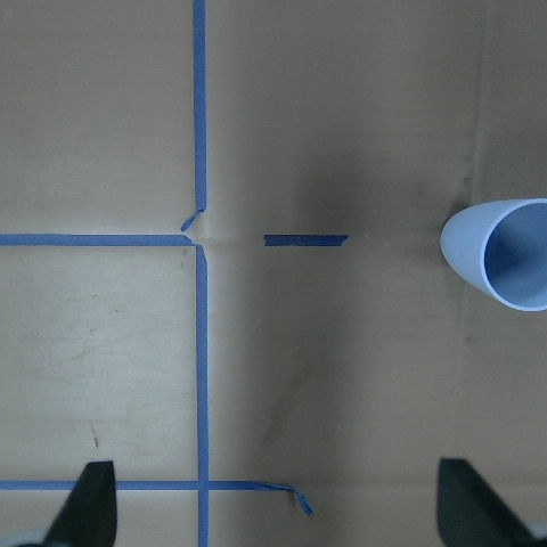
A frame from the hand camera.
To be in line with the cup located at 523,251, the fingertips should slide 22 centimeters to the right.
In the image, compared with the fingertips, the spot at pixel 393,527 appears lower.
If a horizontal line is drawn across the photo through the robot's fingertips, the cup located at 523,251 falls above it.
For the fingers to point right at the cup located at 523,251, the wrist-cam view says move up.
